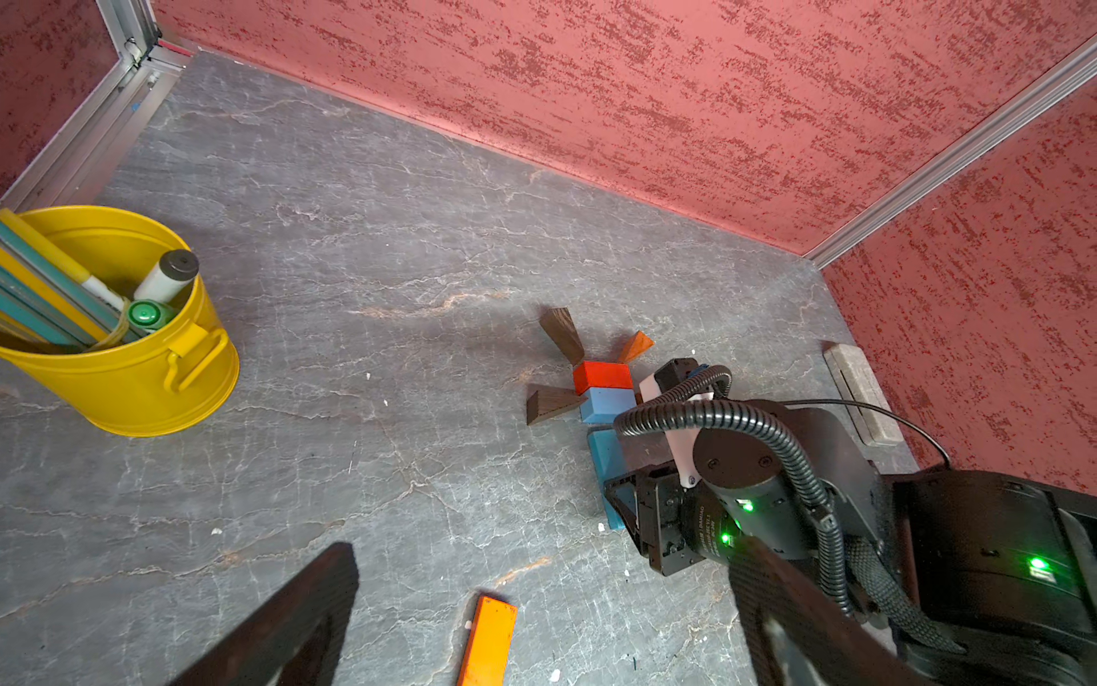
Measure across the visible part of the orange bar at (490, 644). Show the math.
True size ≈ 3.1 cm
Endpoints: (468, 640), (509, 649)
Size in pixels = √((509 − 468)² + (649 − 640)²) = 42 px
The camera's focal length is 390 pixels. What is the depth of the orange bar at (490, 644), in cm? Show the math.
Distance from the camera = focal length × true size ÷ size in pixels = 390 × 3.1 ÷ 42 = 28.8 cm
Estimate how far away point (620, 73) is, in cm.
53.1
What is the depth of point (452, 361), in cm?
39.4
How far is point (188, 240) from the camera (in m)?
0.34
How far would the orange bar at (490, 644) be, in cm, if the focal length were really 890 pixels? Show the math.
Distance from the camera = focal length × true size ÷ size in pixels = 890 × 3.1 ÷ 42 = 65.7 cm
